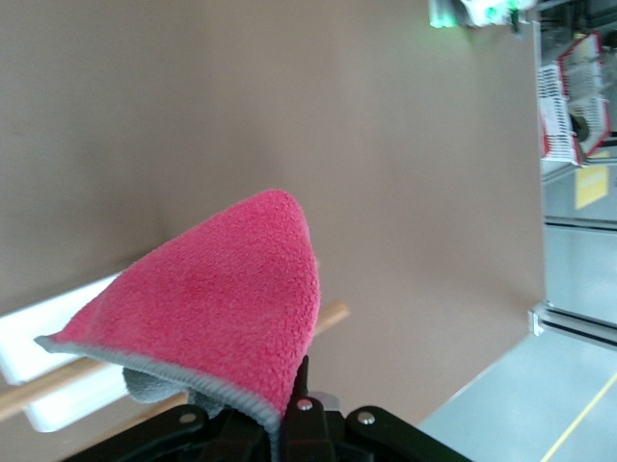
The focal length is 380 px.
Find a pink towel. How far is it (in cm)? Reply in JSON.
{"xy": [210, 317], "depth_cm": 13.5}
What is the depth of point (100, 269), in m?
0.315
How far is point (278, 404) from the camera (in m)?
0.113
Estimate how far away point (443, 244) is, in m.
0.556
